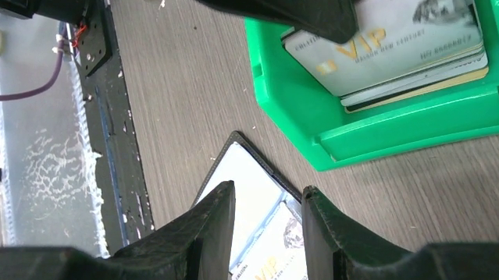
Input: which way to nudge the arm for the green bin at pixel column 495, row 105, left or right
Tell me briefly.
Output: Confirmed: right.
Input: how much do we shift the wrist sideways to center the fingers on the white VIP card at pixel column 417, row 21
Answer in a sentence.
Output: My estimate is 2.8 inches right.
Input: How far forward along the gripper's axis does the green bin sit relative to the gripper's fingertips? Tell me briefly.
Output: Approx. 1.1 inches.
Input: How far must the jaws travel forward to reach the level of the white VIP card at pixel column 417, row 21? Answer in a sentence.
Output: I'd say 2.7 inches.
